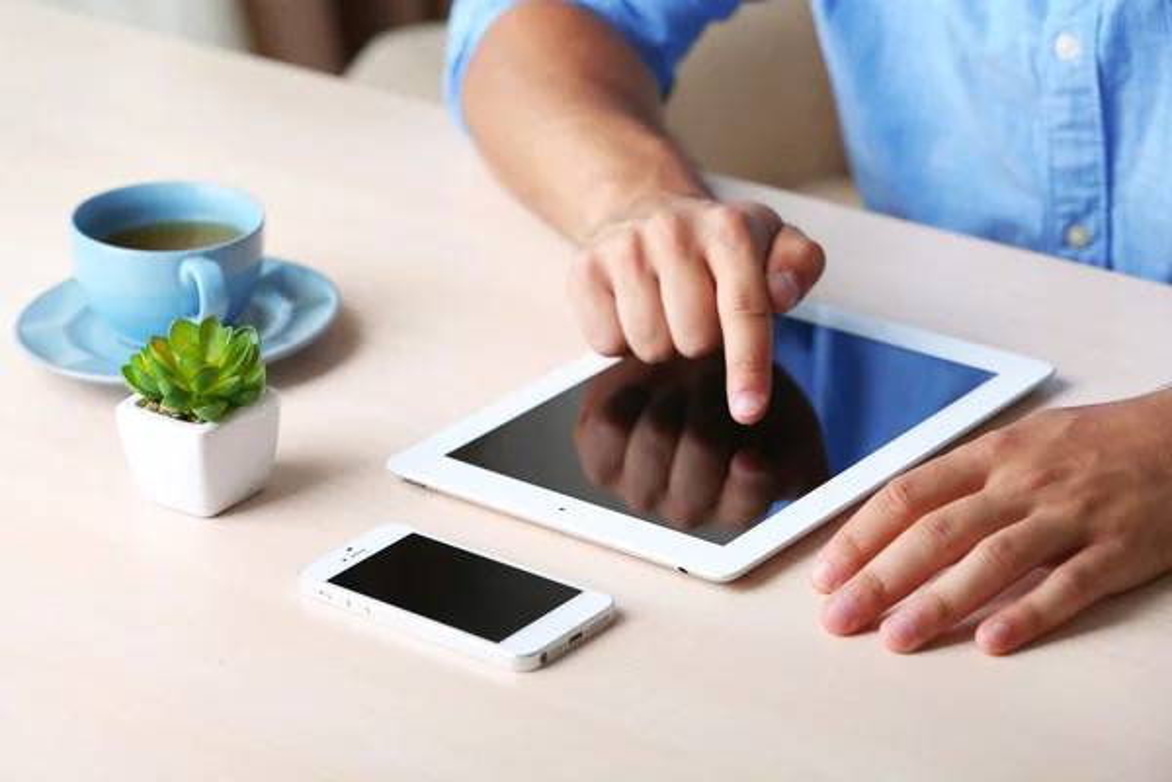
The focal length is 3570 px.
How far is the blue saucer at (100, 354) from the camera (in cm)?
175.6
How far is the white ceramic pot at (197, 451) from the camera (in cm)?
159.9
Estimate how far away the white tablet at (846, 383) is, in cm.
165.6
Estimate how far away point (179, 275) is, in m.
1.72
